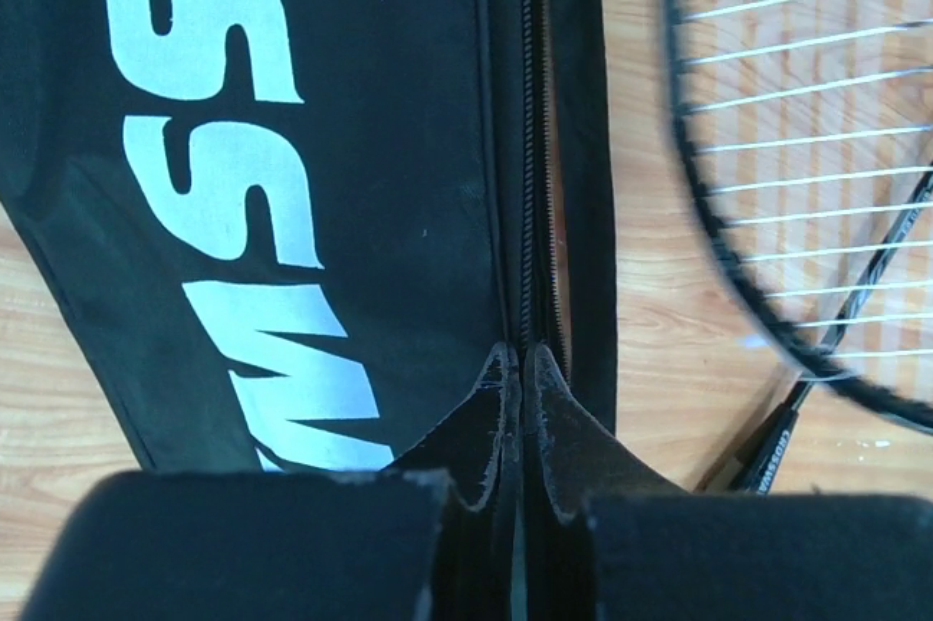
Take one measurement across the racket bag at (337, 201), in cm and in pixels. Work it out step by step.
True size ~ 19.6 cm
Edges: (2, 201), (611, 201)
Size in pixels = 611 - 2 = 609 px
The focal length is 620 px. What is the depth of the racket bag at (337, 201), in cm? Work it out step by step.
Distance from the camera = focal length * true size / size in pixels = 620 * 19.6 / 609 = 20.0 cm
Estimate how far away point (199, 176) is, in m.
0.195
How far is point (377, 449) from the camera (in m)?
0.228
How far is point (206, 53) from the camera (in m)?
0.187
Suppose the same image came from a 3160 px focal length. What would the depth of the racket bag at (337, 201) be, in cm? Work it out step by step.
Distance from the camera = focal length * true size / size in pixels = 3160 * 19.6 / 609 = 101.7 cm
